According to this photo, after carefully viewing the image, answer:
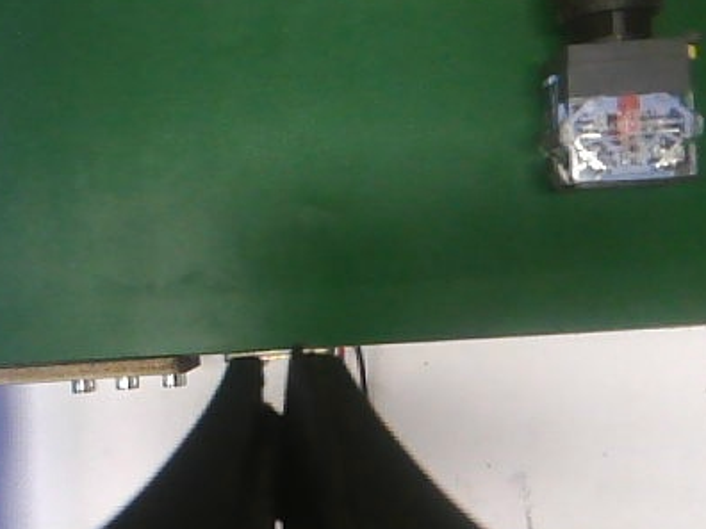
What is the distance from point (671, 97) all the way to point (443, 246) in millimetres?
75

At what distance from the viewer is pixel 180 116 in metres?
0.264

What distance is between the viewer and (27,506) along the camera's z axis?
331 mm

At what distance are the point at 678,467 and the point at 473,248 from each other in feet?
0.426

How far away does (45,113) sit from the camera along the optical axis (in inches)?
10.42

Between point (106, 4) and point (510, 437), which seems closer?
point (106, 4)

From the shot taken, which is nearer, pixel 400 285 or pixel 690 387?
pixel 400 285

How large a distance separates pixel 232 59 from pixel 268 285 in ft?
0.231

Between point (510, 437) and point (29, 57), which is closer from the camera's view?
point (29, 57)

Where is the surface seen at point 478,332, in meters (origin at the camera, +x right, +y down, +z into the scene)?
(0.037, 0.020, 0.262)

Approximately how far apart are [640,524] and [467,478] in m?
0.062

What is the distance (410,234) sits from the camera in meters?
0.263

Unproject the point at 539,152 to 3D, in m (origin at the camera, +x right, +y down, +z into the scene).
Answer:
(0.055, -0.033, 0.262)

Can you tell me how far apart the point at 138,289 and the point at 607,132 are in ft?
0.471

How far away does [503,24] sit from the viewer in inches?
10.33

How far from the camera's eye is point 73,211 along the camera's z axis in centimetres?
26.4

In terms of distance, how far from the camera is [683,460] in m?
0.329

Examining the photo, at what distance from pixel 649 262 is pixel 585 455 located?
3.83 inches

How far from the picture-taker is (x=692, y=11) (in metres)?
0.261

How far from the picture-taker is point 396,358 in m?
0.331

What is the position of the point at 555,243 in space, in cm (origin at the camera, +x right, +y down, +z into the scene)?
(5.9, -0.6, 26.2)
